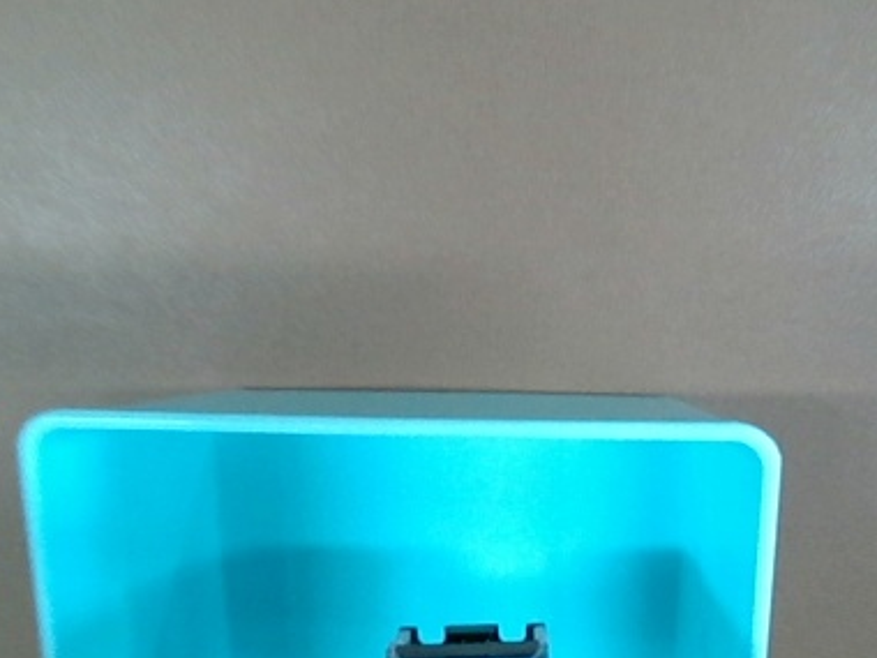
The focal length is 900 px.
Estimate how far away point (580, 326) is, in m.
0.228
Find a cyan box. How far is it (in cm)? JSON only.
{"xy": [236, 548], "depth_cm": 24.3}
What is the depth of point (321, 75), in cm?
21.9
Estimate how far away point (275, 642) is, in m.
0.249
